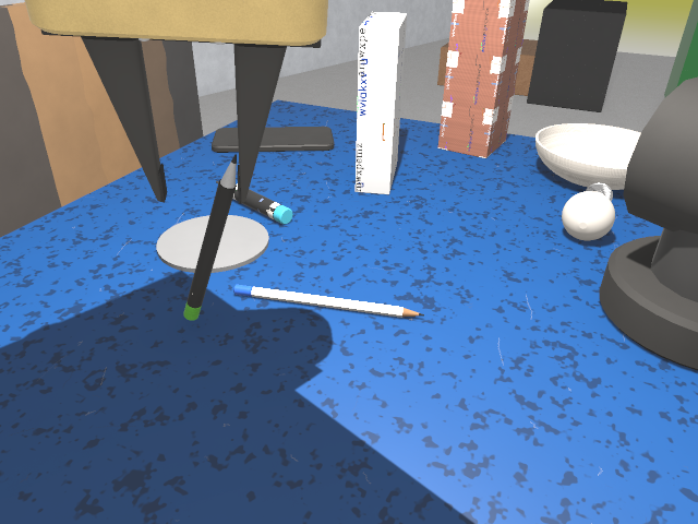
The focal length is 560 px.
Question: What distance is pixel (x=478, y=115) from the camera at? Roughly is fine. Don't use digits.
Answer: Sixty-seven centimetres.

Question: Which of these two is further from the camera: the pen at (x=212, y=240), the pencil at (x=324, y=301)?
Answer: The pencil.

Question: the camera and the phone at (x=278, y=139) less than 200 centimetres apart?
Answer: Yes.

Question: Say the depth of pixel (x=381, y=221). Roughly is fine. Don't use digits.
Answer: Fifty-four centimetres.

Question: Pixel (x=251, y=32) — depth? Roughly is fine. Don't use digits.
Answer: Twenty-five centimetres.

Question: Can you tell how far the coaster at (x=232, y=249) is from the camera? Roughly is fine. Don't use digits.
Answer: Forty-eight centimetres.

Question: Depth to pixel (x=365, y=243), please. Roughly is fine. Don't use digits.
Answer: Fifty centimetres.

